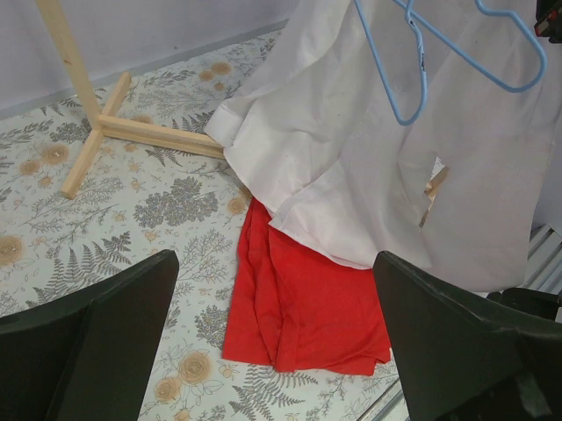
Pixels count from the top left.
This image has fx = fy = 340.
(1) Tell me the distance from the camera to the shirt at 334,158. Give it in m.
Solution: 0.563 m
(2) Is the spot at pixel 55,384 or is the spot at pixel 271,353 the farther one from the camera?
Solution: the spot at pixel 271,353
(3) Find the distance between the red cloth at 307,307 and the shirt at 334,158. Give it in m.
Solution: 0.243 m
(4) Camera-to-red cloth at 307,307 range in m?
Solution: 0.484 m
